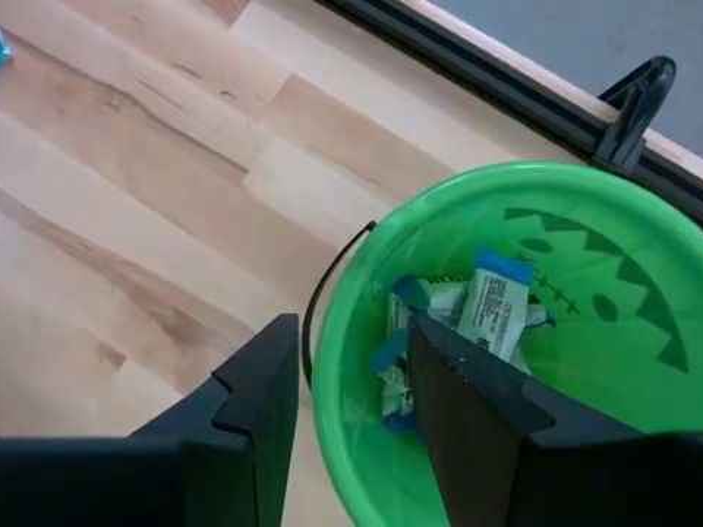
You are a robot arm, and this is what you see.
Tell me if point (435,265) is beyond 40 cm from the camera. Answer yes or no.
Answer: no
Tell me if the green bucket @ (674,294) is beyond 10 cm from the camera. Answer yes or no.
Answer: yes
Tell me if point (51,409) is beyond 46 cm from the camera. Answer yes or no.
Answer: no
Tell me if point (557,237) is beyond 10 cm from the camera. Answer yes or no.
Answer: yes
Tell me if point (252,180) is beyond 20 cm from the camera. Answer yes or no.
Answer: yes
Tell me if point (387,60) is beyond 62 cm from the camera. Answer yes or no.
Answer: no
